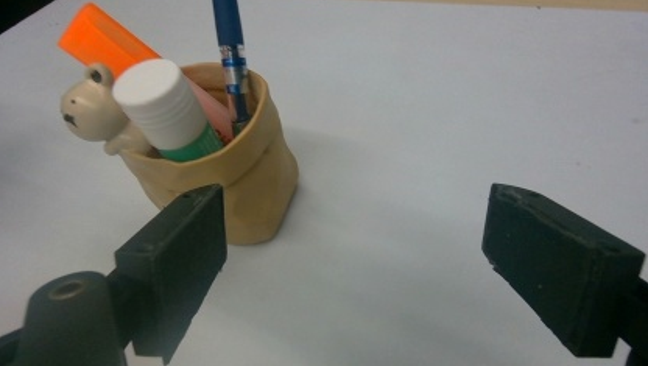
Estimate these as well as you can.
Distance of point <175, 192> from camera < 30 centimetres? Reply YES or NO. YES
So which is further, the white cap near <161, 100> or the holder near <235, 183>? holder
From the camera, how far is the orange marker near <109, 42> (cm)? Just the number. 14.3
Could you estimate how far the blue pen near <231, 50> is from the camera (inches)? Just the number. 6.0
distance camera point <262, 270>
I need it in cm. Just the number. 18.5
